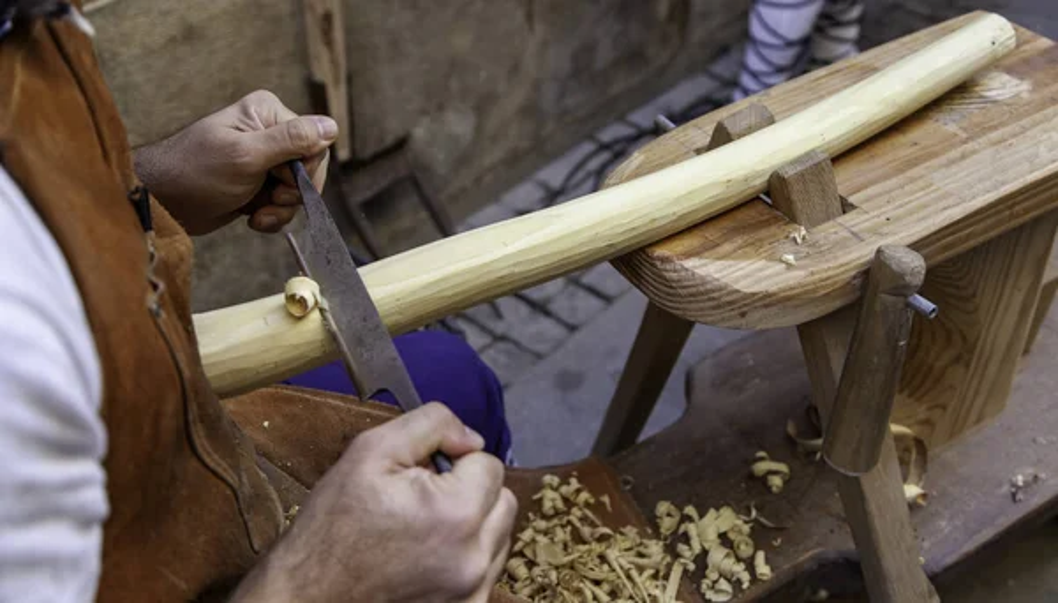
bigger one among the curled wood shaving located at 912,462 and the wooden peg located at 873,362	wooden peg
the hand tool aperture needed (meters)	0.04
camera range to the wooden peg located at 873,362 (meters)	1.36
